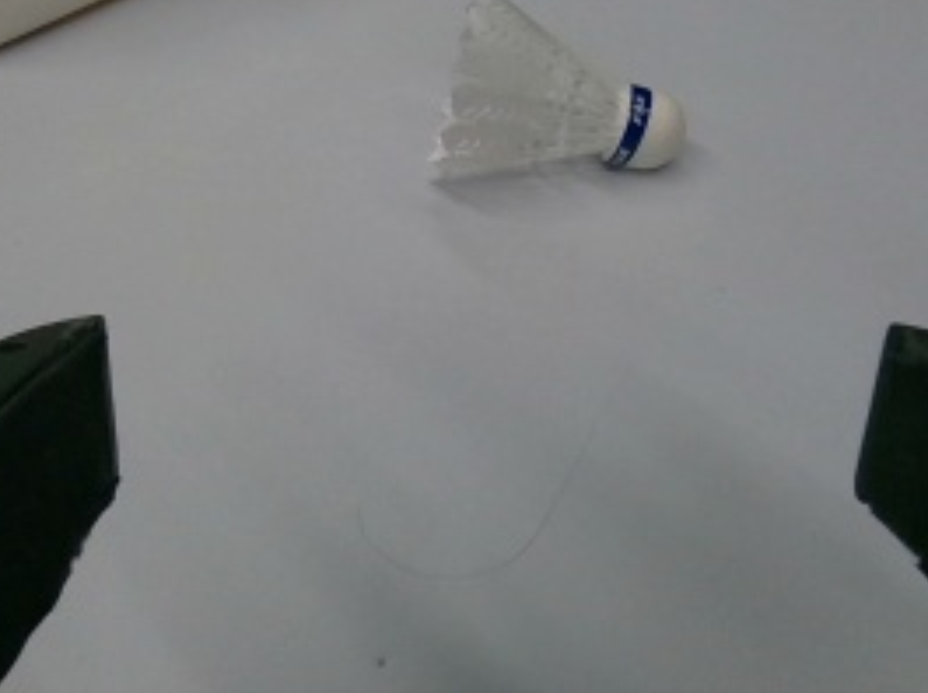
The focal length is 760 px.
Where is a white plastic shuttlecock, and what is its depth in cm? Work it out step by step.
Location: (537, 110)
Endpoints: (458, 78), (682, 133)
Size in pixels = √((682 − 458)² + (133 − 78)²) = 231 px
Physical size ≈ 7.4 cm
Depth = focal length × physical size / size in pixels = 760 × 7.4 / 231 = 24.3 cm
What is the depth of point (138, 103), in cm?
31.0
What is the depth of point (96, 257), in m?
0.249
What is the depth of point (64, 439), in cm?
7.8
